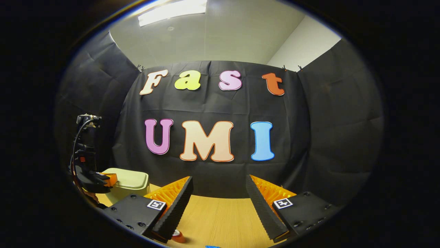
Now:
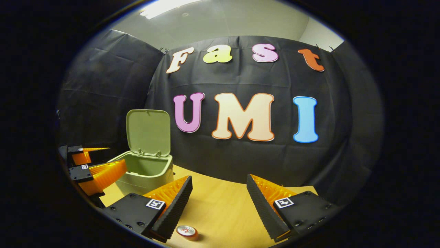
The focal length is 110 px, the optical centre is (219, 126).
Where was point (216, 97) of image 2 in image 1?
[183, 124]
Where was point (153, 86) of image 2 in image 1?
[126, 105]
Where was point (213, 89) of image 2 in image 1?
[181, 115]
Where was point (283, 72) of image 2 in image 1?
[244, 100]
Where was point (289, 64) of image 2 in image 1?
[251, 91]
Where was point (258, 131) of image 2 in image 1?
[220, 153]
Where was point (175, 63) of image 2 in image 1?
[149, 85]
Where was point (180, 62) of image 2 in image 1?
[153, 84]
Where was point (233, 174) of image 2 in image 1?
[202, 190]
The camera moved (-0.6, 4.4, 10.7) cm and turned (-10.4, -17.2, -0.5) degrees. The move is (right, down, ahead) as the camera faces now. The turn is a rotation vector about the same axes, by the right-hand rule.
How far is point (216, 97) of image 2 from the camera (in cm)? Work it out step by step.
Match in image 1: (183, 124)
Lens distortion: too large to triangulate
Depth by eye ≈ 67.9 cm
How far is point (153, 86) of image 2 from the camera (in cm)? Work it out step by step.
Match in image 1: (126, 105)
Lens distortion: too large to triangulate
Depth by eye ≈ 84.0 cm
